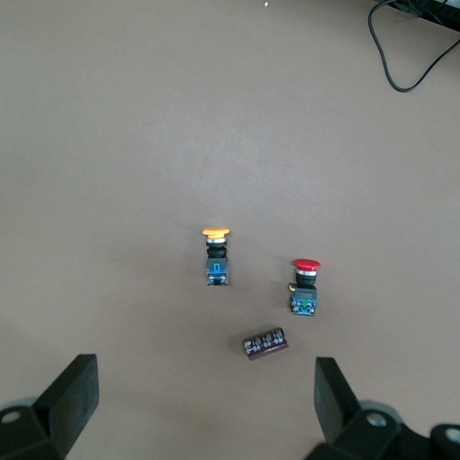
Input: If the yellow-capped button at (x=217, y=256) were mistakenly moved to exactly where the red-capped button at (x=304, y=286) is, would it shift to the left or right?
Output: right
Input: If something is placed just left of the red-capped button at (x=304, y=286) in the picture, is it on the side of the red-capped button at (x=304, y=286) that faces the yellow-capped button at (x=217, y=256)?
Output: yes
